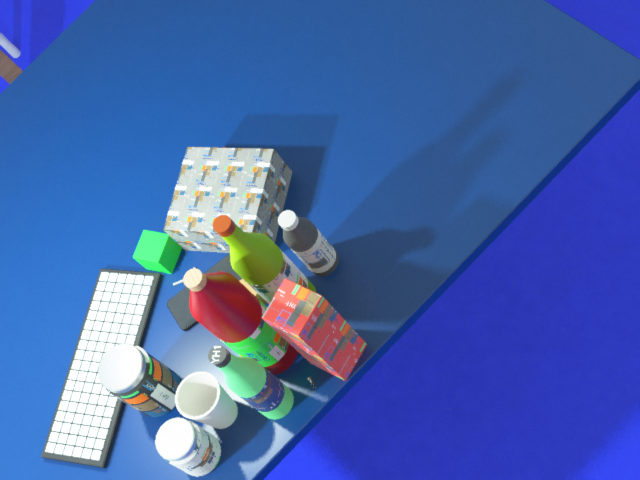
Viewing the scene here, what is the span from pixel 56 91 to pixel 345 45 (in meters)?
0.632

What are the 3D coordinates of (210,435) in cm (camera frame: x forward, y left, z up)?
(192.8, 17.8, -31.9)

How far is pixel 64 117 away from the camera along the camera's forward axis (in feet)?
7.856

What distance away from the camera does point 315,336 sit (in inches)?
70.35

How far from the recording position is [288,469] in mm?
2783

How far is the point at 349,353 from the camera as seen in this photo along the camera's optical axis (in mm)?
1896

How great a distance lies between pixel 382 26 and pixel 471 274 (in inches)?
32.50

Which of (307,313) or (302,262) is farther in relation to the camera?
(302,262)

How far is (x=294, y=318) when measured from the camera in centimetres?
175.9

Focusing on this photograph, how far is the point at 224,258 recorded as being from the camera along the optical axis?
209.8 cm

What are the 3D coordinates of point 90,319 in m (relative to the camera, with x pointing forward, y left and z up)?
(2.138, 0.415, -0.144)

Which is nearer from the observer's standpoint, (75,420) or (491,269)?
(75,420)

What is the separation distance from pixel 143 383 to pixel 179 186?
378mm

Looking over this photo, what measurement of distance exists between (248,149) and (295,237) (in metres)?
0.248

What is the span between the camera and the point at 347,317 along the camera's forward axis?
1970mm

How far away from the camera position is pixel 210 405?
6.512 ft

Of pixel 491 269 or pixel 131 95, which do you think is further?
pixel 491 269

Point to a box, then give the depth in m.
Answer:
(314,329), 1.777 m
